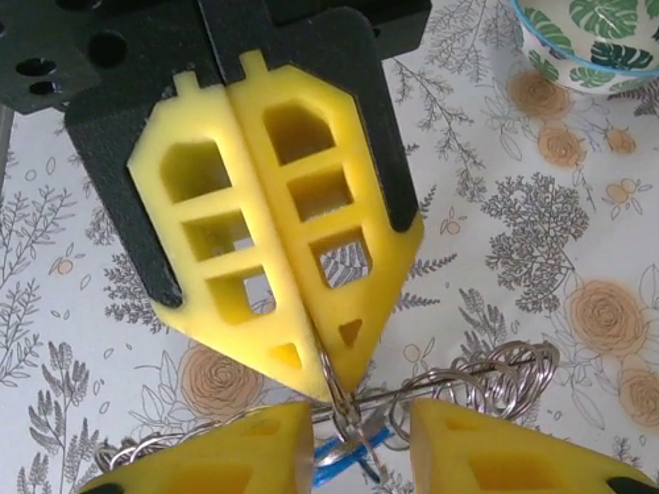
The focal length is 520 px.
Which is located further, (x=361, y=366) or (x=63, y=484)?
(x=63, y=484)

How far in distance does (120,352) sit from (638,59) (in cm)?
34.5

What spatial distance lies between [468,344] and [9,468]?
0.212 m

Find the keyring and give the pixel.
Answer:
[510,368]

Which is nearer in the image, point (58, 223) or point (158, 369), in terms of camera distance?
point (158, 369)

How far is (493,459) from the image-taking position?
0.070 metres

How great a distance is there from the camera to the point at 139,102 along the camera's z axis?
0.282 ft

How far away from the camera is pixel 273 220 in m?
0.091

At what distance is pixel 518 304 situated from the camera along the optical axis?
26.1 cm

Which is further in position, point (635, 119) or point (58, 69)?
point (635, 119)

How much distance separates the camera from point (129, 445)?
0.761 ft

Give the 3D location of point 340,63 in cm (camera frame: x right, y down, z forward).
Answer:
(0.2, -3.1, 8.6)

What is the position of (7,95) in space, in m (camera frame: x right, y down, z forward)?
(-0.064, -0.030, 0.103)

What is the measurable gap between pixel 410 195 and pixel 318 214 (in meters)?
0.020

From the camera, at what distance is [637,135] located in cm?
30.6

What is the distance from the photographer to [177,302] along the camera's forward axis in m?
0.093

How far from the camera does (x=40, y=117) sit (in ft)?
1.002

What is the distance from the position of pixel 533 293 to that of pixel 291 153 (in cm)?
20.4
